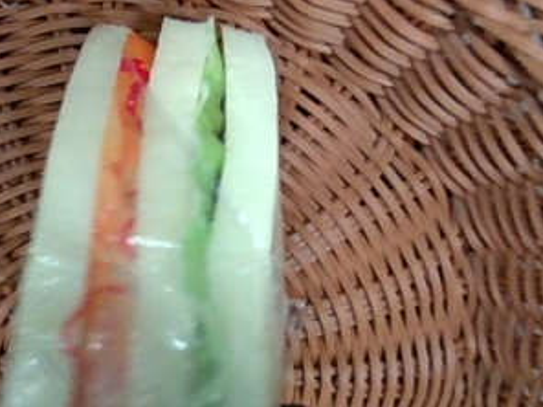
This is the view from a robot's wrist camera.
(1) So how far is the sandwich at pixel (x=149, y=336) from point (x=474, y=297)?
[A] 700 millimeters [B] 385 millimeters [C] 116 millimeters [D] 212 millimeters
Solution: C
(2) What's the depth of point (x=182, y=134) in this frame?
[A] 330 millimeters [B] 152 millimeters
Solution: B
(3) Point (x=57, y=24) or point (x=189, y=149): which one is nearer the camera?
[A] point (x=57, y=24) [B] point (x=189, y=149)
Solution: B
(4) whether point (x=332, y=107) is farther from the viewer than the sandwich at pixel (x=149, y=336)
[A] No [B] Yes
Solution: B
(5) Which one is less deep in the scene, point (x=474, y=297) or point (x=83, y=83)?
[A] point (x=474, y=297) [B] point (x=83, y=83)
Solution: B
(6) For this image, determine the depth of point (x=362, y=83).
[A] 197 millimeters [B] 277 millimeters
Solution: A
